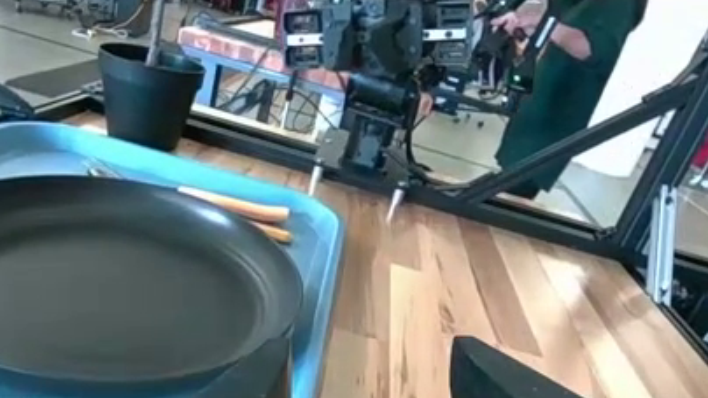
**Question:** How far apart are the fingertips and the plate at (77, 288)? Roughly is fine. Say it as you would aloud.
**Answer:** Thirteen inches.

